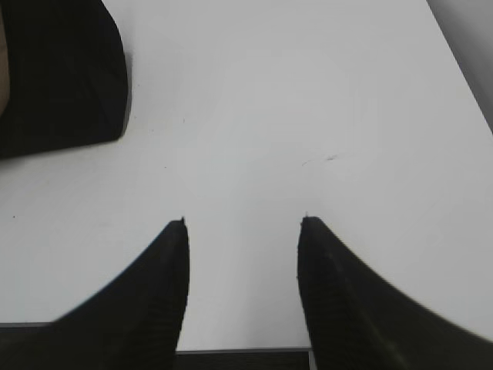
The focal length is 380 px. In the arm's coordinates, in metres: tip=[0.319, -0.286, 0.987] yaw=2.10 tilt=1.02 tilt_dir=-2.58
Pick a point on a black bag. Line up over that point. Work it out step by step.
Black bag: pixel (62, 69)
Going straight down, the gripper lands at: (255, 354)
Offset right in the image ≈ -0.165 m
Offset up in the image ≈ 0.225 m
Image right, in the arm's axes = (cos(yaw), sin(yaw)) = (cos(2.10), sin(2.10)) = (-0.505, 0.863)
Image up, in the arm's axes = (-sin(yaw), cos(yaw)) = (-0.863, -0.505)
Move = offset right · image right + offset up · image up = -0.165 · (-0.505, 0.863) + 0.225 · (-0.863, -0.505) = (-0.111, -0.256) m
Goal = tip + move = (0.319, -0.286) + (-0.111, -0.256) = (0.208, -0.542) m
Length of the move = √((-0.111)² + (-0.256)²) = 0.279 m
Already lined up (within 0.02 m)? 0.279 ≥ 0.02, so no
